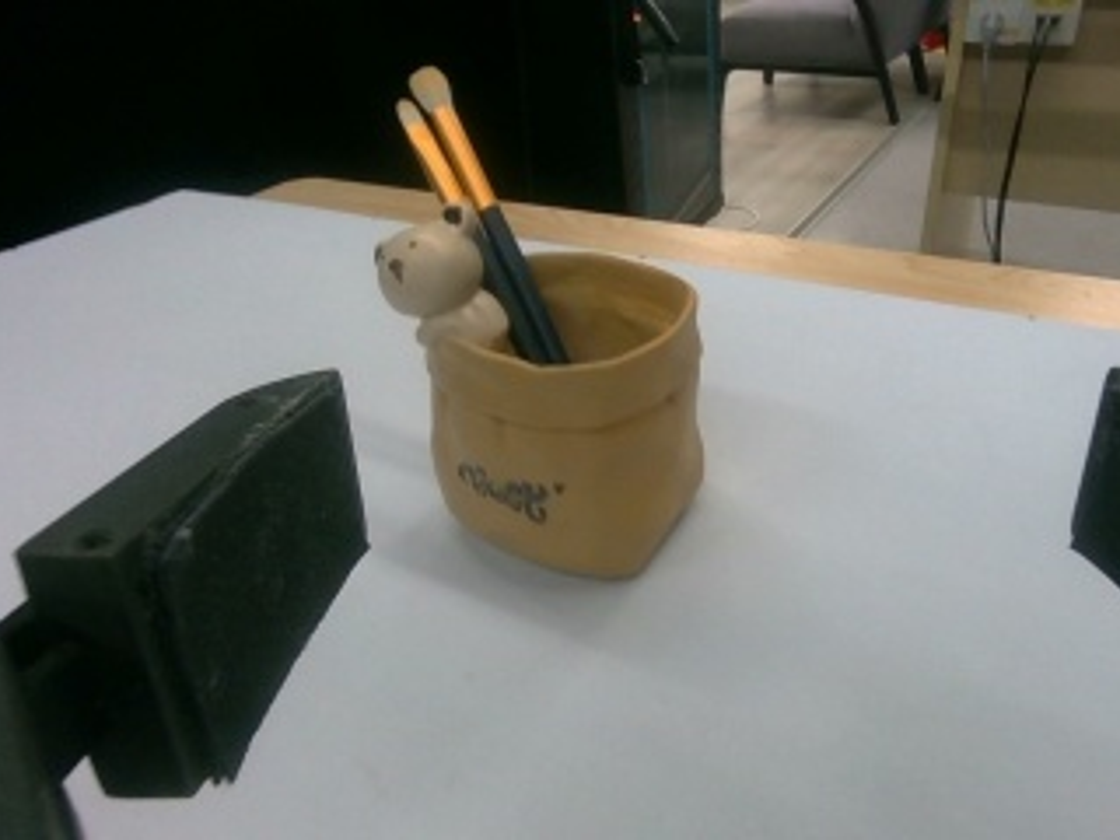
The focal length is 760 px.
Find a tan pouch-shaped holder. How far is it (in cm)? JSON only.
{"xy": [568, 463], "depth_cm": 20.3}
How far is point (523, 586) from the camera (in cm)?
23.1
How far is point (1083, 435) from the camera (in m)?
0.275
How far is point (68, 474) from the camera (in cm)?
29.1
